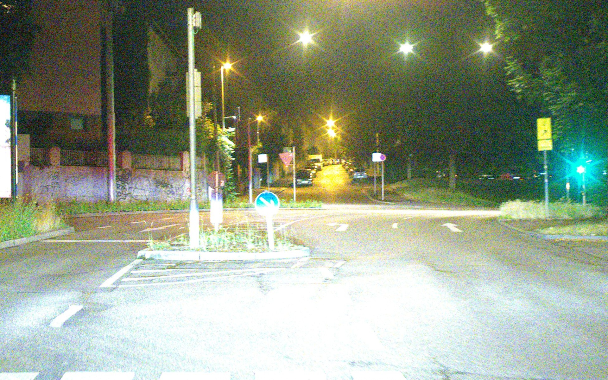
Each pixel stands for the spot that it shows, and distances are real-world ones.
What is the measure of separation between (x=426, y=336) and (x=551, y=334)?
46.1 inches

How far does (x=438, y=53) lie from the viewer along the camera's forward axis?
7249 centimetres

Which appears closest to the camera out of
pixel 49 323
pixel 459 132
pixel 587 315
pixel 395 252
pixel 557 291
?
pixel 49 323

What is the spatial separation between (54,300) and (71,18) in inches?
1581

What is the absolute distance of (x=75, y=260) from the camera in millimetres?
18329

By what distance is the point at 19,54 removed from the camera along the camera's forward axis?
1164 inches

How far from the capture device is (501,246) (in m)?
21.8

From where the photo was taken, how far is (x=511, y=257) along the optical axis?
19.0 metres

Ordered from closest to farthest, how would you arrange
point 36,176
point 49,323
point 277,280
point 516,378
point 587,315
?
1. point 516,378
2. point 49,323
3. point 587,315
4. point 277,280
5. point 36,176

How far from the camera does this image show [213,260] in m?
18.3

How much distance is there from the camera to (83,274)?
624 inches

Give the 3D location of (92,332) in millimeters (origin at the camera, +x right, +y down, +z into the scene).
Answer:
(-1970, 1364, 10214)

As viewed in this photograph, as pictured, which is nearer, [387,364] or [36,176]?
[387,364]

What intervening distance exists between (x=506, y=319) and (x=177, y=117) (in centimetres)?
4478

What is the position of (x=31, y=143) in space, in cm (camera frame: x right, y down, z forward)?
(-1119, -175, 4494)

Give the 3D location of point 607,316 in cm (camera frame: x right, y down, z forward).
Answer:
(320, 136, 1137)

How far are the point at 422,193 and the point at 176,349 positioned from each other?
63.8 m

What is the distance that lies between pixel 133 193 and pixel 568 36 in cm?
2674

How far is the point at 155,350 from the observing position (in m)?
9.15

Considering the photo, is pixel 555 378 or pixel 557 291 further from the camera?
pixel 557 291

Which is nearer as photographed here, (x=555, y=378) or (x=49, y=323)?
(x=555, y=378)

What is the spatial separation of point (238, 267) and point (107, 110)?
3649cm

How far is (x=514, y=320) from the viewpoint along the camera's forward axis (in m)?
11.2
